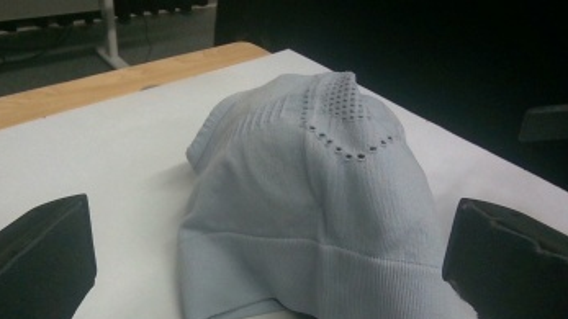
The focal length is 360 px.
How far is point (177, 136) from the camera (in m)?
0.379
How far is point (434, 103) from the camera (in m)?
0.763
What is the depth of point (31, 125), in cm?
36.0
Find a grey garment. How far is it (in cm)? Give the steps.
Position in the image: (308, 236)
Edges: (181, 284), (436, 219)
Size in pixels = √((436 - 181)² + (284 - 219)²) = 263 px
Physical size ≈ 15.9 cm
Distance from the camera = focal length · physical size / size in pixels = 360 · 15.9 / 263 = 21.8 cm
